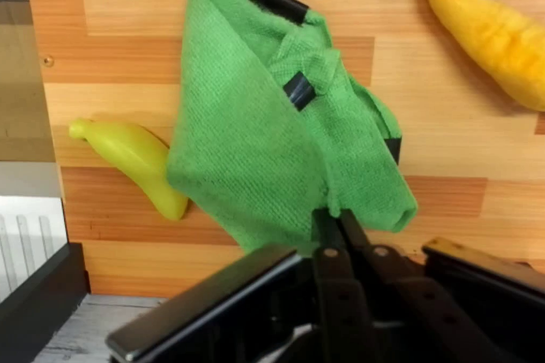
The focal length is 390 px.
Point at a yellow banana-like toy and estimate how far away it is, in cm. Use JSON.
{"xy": [132, 160], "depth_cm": 26.7}
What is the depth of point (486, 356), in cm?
7.2
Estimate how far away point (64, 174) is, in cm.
29.4
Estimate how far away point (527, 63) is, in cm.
20.1
